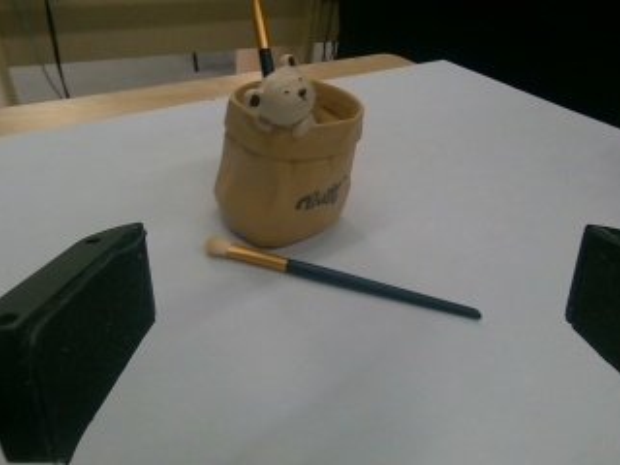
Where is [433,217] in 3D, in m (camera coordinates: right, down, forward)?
(0.089, -0.010, 0.301)

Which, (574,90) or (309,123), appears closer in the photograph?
(309,123)

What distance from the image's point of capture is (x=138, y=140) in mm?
329

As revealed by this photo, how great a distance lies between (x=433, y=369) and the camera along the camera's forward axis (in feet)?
0.655

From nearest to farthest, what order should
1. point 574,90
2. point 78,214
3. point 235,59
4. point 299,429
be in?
point 299,429
point 78,214
point 574,90
point 235,59

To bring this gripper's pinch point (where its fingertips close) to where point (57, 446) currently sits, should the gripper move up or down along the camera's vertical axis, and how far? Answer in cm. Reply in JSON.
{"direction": "down", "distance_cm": 2.9}

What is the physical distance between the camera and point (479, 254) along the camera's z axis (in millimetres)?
274

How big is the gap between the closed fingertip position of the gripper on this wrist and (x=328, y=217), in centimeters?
14.8

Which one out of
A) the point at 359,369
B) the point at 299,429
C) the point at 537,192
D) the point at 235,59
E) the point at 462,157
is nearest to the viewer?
the point at 299,429

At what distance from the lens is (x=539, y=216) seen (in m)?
0.322

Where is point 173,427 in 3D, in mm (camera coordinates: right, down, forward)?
(-53, 76, 163)

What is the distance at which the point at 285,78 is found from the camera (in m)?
0.192

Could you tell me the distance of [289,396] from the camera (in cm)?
17.9

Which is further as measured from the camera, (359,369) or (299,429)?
(359,369)

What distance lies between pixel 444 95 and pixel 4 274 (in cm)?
47.3

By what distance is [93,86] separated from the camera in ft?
6.693

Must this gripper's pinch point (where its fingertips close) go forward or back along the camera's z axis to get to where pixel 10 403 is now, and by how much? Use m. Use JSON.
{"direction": "back", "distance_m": 0.054}

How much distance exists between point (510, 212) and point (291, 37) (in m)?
1.759

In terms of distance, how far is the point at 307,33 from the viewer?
1.860 m

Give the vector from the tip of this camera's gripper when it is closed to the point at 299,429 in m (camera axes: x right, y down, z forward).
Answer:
(-0.015, 0.077, 0.058)

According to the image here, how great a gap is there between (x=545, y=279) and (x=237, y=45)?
1.713 m

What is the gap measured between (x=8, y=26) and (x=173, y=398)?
1.468m

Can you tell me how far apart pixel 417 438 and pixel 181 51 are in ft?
5.539

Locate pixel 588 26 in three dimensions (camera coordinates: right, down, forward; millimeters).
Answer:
(575, -426, 854)

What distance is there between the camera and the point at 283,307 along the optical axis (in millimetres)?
218

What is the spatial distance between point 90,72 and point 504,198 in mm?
2360

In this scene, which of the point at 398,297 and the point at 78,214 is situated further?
the point at 78,214
